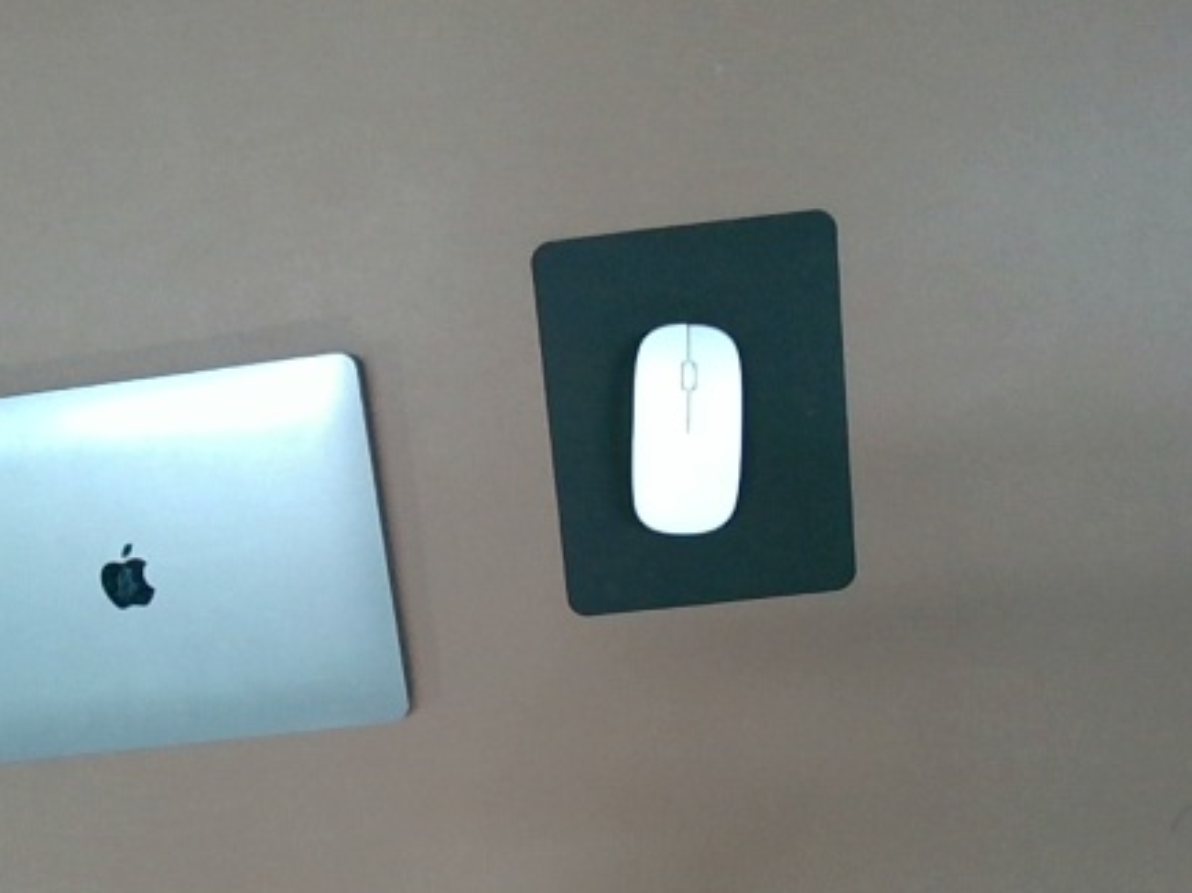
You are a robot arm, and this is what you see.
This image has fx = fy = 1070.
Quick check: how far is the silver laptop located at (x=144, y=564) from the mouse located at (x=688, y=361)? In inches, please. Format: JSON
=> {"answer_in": 12.8}
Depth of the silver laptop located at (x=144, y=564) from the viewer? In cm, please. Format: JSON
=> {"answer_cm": 61.0}
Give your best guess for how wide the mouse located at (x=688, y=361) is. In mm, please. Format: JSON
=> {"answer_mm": 57}
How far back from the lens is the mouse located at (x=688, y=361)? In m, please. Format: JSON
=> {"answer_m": 0.562}
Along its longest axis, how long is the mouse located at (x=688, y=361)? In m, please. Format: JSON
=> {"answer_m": 0.111}
